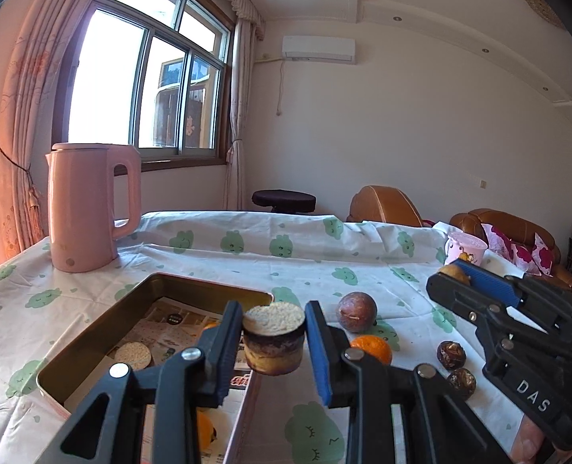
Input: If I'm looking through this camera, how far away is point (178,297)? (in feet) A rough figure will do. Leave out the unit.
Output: 1
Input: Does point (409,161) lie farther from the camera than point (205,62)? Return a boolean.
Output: true
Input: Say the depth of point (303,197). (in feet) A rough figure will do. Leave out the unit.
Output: 7
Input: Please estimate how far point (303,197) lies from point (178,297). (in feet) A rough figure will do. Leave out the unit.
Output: 7
